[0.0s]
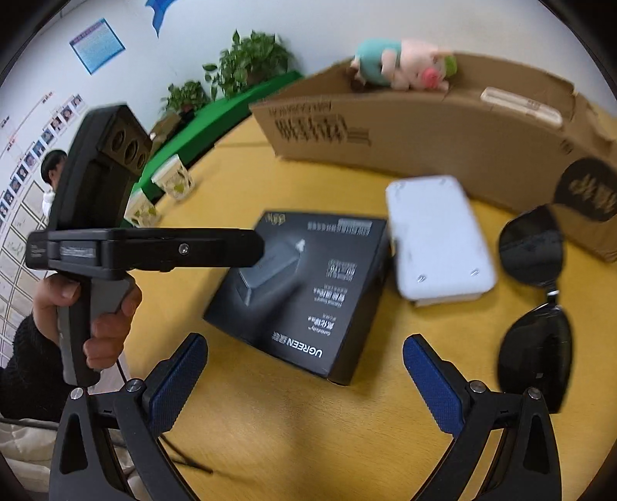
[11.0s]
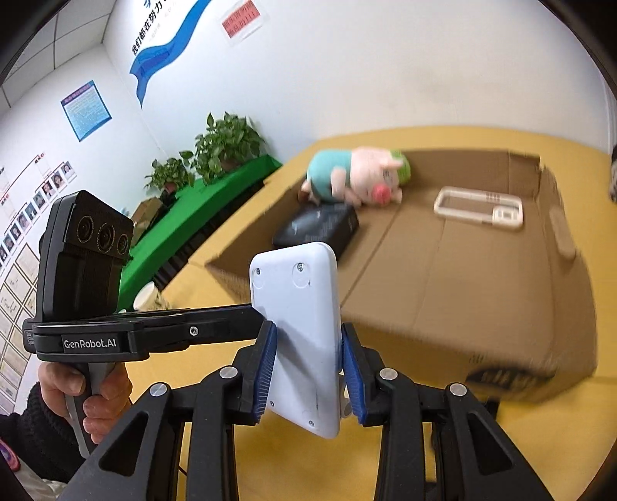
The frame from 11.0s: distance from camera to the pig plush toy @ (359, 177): 14 inches
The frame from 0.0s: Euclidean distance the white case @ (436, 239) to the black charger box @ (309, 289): 3 inches
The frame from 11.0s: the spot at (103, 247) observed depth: 5 inches
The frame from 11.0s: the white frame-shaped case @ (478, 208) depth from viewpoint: 11 inches
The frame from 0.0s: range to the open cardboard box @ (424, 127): 6 inches
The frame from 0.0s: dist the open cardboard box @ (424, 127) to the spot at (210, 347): 10 inches
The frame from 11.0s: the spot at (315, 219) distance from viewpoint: 14 inches
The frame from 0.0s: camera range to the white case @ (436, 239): 5 inches
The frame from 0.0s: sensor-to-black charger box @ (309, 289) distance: 5 inches
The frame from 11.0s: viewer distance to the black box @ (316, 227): 13 inches
